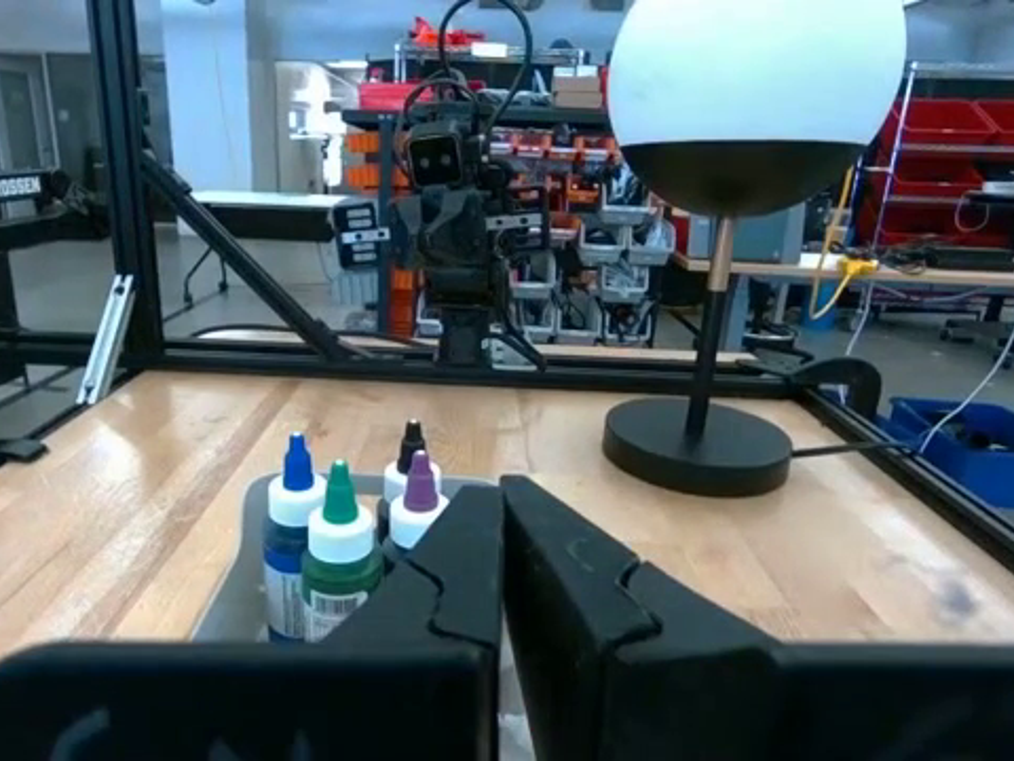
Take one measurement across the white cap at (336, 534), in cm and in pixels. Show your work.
Real size ≈ 2.7 cm
Edge pixels: (309, 534), (372, 534)
Size in pixels = 372 − 309 = 63 px
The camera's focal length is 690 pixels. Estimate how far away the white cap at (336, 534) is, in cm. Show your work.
Depth = focal length × real size / size in pixels = 690 × 2.7 / 63 = 29.6 cm
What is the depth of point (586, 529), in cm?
8.4
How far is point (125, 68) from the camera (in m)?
0.669
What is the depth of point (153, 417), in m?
0.641
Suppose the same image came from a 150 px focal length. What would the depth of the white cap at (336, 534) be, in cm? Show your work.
Depth = focal length × real size / size in pixels = 150 × 2.7 / 63 = 6.4 cm
